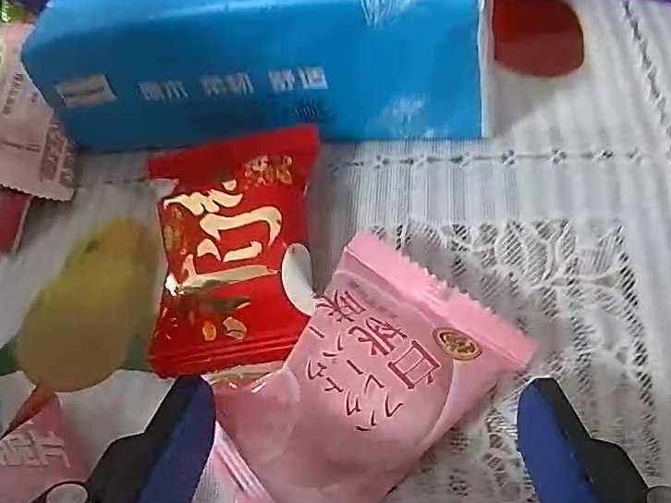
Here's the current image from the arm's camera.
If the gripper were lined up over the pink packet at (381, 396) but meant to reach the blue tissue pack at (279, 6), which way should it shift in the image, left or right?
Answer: Left
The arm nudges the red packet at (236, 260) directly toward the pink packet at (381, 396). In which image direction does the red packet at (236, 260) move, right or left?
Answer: Right
